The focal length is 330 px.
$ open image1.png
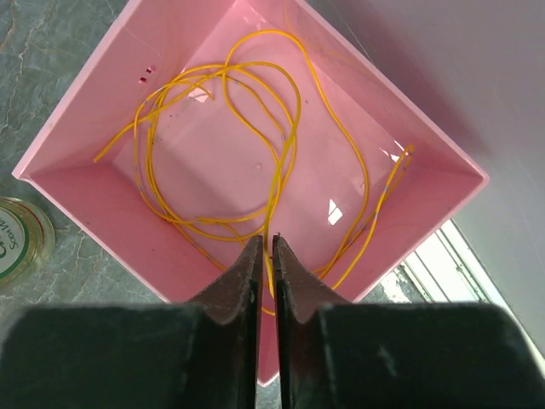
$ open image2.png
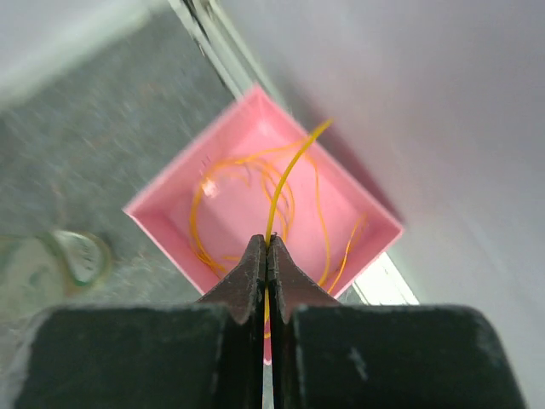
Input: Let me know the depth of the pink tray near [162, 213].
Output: 324 mm
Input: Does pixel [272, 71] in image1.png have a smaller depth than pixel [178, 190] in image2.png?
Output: yes
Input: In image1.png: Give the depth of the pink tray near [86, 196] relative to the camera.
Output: 184 mm
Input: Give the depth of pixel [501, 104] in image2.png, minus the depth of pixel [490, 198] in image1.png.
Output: -53 mm
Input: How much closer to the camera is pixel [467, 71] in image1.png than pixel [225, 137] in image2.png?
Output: 183 mm
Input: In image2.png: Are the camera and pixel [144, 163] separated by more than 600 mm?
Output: no
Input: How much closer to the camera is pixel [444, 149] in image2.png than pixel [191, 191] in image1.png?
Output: 75 mm
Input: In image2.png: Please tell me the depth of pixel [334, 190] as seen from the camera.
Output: 333 mm
